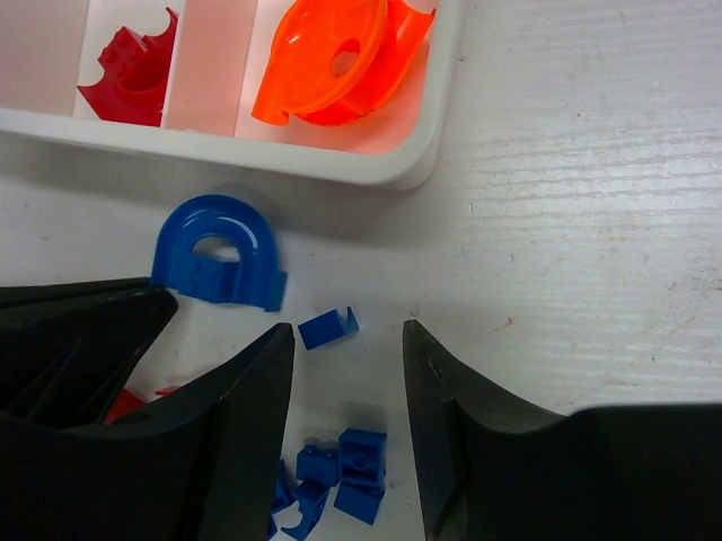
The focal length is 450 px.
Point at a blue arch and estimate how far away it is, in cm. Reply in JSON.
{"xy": [252, 281], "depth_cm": 16.3}
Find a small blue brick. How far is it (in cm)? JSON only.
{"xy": [317, 464], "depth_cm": 16.4}
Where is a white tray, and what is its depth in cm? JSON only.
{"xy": [53, 40], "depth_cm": 18.6}
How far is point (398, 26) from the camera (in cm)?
13.5
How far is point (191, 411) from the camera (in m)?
0.076
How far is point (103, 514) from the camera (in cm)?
4.5
